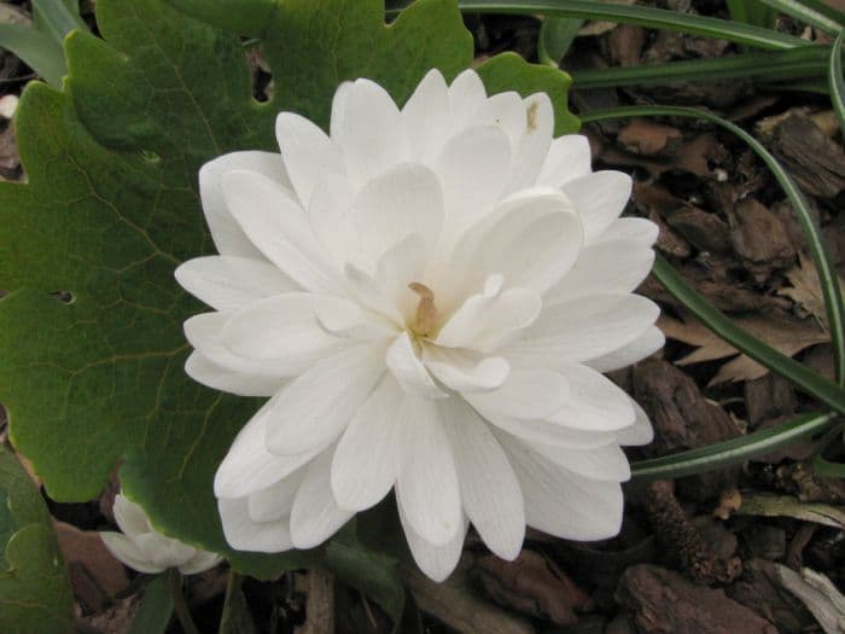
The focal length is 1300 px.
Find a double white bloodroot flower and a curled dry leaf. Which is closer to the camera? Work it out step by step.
Double white bloodroot flower: pixel (423, 324), depth ≈ 13.1 cm
Curled dry leaf: pixel (758, 326), depth ≈ 19.0 cm
Depths: 13.1 < 19.0
Closer: double white bloodroot flower
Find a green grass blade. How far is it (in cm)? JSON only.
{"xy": [715, 69], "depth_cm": 19.4}
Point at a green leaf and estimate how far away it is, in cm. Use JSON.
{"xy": [733, 449], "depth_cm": 16.5}
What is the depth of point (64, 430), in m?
0.14
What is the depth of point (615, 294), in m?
0.13
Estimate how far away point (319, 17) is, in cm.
14.2
